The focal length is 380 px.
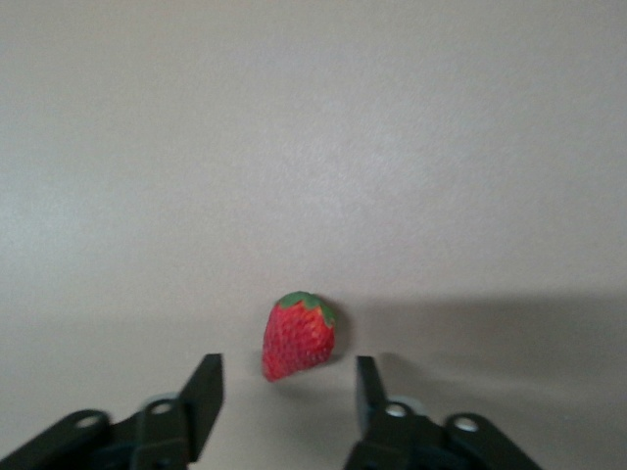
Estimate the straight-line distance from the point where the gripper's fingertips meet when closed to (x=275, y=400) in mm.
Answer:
30

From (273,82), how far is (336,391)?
0.495 feet

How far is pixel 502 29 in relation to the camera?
15.7 centimetres

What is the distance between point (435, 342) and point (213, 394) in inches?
3.71

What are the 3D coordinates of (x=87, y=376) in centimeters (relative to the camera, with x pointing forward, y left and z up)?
(21.7, 13.2, -8.1)

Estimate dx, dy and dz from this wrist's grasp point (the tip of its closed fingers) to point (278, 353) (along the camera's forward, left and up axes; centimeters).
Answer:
(0.5, 0.6, 0.7)

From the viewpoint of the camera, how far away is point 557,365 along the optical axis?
151 mm

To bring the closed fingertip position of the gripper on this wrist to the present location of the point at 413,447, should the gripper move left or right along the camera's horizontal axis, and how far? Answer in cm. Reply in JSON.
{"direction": "right", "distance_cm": 3.7}

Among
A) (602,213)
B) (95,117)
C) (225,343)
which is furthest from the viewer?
(95,117)

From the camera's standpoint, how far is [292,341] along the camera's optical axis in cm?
16.5

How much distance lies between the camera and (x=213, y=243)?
195mm

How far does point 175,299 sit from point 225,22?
0.481ft

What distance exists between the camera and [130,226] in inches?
8.25

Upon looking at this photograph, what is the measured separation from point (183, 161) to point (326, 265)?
3.74 inches

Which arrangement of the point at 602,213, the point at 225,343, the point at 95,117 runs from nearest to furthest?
the point at 602,213
the point at 225,343
the point at 95,117

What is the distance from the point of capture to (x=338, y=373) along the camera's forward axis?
17.6cm

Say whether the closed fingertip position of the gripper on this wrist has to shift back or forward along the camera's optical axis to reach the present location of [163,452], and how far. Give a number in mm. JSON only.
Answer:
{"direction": "back", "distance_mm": 77}

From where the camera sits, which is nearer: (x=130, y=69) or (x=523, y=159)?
(x=523, y=159)

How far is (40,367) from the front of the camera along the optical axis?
0.747 ft

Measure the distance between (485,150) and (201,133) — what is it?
138 millimetres

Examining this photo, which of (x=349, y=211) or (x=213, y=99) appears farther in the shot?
(x=213, y=99)

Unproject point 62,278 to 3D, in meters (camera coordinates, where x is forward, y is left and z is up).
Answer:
(0.224, 0.151, -0.025)

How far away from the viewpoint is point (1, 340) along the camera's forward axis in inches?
9.34

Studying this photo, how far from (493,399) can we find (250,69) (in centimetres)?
18.9

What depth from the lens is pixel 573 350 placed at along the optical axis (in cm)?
14.9

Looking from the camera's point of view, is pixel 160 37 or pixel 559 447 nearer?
pixel 559 447

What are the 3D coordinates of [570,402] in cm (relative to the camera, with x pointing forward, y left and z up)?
(14.9, -10.1, -6.6)
